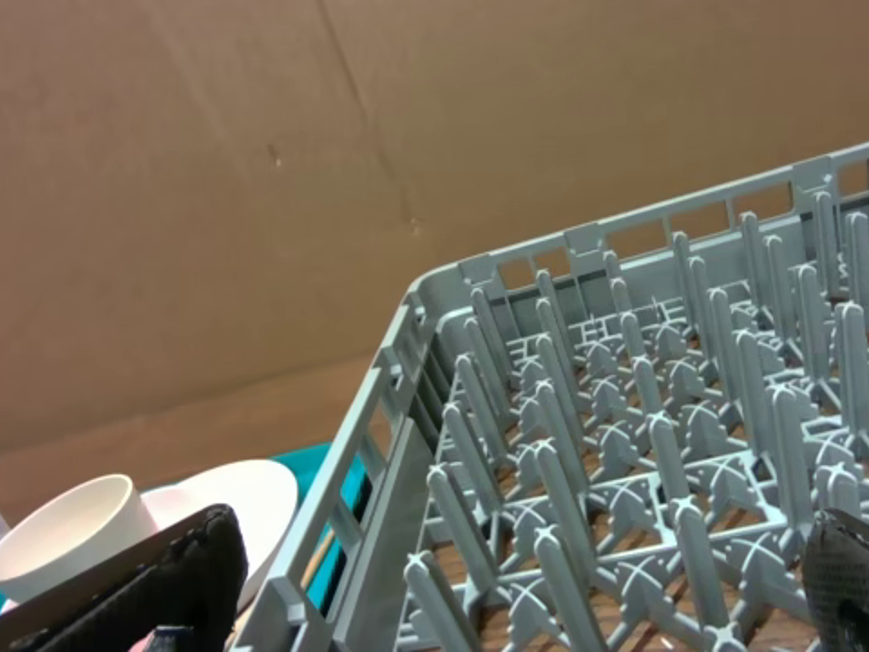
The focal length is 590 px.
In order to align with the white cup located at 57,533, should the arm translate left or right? left
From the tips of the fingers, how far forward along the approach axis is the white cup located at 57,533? 17.1 cm
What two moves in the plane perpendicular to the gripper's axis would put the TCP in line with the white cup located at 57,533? left: 25.9 cm / down: 16.9 cm
